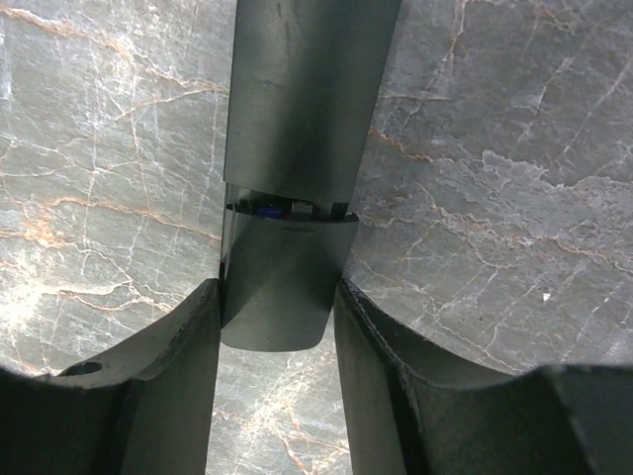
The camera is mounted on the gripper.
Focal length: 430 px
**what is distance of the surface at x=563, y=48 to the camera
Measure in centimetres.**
11.5

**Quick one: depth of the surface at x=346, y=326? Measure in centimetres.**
12.2

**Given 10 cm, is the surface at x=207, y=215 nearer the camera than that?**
No

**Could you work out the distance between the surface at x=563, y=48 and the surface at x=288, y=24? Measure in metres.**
0.072

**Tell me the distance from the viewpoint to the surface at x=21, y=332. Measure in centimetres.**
17.1

